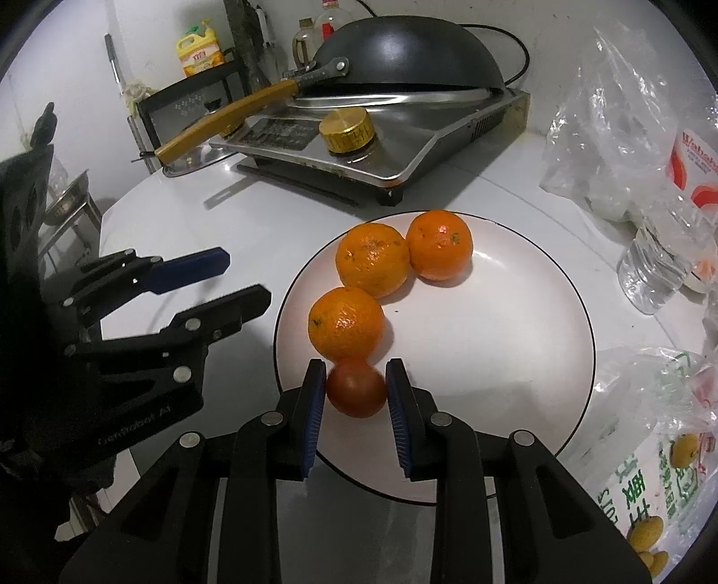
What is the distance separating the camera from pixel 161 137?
0.69 metres

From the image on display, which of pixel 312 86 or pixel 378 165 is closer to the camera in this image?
pixel 378 165

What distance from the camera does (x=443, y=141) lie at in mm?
214

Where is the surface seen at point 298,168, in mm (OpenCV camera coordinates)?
(-68, -149, 302)

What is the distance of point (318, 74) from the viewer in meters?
0.25

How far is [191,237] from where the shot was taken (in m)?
0.27

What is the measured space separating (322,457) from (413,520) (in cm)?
5.8

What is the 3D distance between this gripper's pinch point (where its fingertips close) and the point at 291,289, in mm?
59

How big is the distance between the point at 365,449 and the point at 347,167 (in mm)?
172

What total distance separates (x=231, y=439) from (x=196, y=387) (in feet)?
0.08

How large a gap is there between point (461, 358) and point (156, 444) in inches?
8.00

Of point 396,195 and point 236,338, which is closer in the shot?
point 236,338

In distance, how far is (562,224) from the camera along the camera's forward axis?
20.9 cm

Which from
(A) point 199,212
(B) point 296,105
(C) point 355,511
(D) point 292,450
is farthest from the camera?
(A) point 199,212

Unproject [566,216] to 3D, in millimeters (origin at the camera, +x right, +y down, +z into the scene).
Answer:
(217, -79, 215)

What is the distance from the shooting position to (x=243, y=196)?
30.6 cm

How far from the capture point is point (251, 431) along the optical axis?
0.07 meters

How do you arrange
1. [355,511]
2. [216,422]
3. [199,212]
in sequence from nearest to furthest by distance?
1. [355,511]
2. [216,422]
3. [199,212]

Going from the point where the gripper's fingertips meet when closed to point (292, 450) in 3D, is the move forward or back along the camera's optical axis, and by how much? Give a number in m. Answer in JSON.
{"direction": "back", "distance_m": 0.061}

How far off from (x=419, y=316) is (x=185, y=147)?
28.0 cm

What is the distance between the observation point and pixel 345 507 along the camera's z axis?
0.10m

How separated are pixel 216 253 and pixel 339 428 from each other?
0.12 m

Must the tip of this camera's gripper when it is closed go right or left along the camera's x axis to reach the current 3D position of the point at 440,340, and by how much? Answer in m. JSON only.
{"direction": "right", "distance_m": 0.048}

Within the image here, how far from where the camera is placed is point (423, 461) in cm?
6.5

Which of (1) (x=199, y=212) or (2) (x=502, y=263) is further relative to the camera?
(1) (x=199, y=212)

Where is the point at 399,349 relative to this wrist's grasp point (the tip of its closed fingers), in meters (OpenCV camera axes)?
(0.023, -0.006, 0.021)

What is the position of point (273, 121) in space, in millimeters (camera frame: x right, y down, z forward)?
(-92, -196, 260)
